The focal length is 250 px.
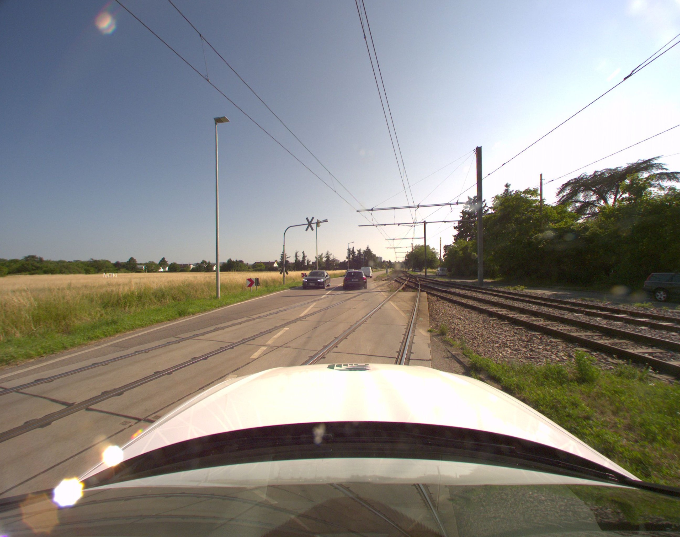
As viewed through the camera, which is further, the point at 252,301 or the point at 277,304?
the point at 252,301

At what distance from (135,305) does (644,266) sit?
2825 centimetres

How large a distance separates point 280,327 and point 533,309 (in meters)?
8.79

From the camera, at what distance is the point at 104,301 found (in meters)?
8.49

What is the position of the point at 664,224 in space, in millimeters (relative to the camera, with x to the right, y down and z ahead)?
(19579, -2574, 15590)

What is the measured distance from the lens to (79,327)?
646cm

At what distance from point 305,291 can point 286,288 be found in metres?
2.92

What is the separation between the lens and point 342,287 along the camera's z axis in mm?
20925

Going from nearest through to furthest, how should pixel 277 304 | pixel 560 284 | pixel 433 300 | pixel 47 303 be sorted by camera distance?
1. pixel 47 303
2. pixel 277 304
3. pixel 433 300
4. pixel 560 284

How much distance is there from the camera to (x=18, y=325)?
5.74 metres

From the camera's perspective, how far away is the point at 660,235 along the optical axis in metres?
15.5

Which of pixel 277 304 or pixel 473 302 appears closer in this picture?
pixel 277 304

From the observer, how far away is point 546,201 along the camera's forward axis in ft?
93.5

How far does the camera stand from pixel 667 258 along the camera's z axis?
1448 cm

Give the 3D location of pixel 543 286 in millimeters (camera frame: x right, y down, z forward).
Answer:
(18030, 1724, 23115)

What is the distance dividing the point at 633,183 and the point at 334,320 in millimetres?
25144

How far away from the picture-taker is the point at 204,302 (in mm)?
10106

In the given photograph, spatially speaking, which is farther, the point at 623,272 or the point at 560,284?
the point at 560,284

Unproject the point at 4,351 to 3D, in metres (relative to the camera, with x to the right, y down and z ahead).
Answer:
(-5.82, 1.43, 4.36)

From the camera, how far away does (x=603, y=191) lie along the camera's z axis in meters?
31.5

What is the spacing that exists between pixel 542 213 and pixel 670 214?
491 inches

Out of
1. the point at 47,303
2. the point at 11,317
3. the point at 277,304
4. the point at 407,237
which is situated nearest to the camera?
the point at 11,317

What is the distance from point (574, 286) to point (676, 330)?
1659 centimetres
